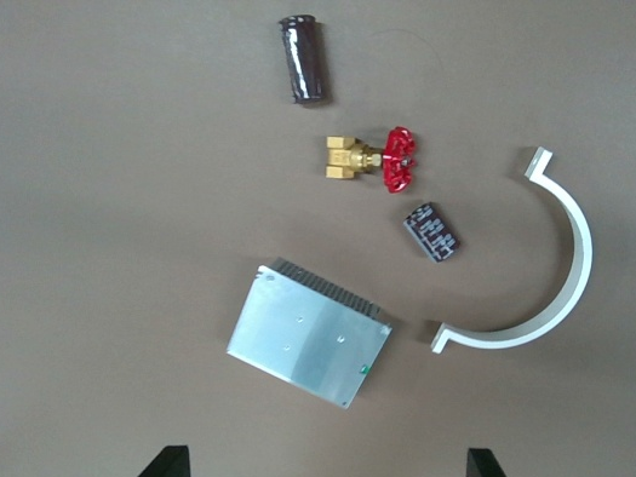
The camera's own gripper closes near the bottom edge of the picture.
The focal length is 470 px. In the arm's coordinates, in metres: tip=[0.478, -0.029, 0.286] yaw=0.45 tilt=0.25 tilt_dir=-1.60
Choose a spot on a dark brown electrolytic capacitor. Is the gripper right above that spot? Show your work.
Dark brown electrolytic capacitor: pixel (305, 58)
Where the gripper would land: (383, 265)
Gap right in the image ≈ -0.060 m
Gap up in the image ≈ 0.175 m
Image right, in the arm's axes = (cos(yaw), sin(yaw)) = (cos(0.45), sin(0.45)) = (0.900, 0.435)
Image up, in the arm's axes = (-sin(yaw), cos(yaw)) = (-0.435, 0.900)
Move = gap right × image right + gap up × image up = -0.060 × (0.900, 0.435) + 0.175 × (-0.435, 0.900) = (-0.130, 0.131) m
Goal = tip + move = (0.478, -0.029) + (-0.130, 0.131) = (0.348, 0.102) m
Length of the move = √((-0.130)² + 0.131²) = 0.185 m
Lined up (within 0.02 m)? 0.185 ≥ 0.02, so no
